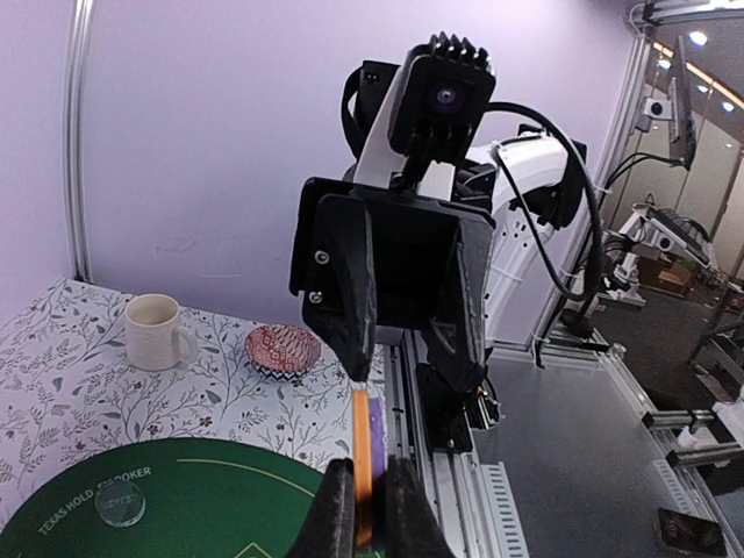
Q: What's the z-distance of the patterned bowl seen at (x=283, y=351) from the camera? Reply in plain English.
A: Depth: 0.632 metres.
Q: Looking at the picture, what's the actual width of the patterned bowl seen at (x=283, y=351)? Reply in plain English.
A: Maybe 0.114 metres.
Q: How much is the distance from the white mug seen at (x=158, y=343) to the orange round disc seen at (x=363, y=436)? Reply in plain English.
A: Around 0.535 metres.
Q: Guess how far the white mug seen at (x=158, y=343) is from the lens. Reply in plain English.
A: The camera is 0.523 metres from the white mug seen at (x=158, y=343).
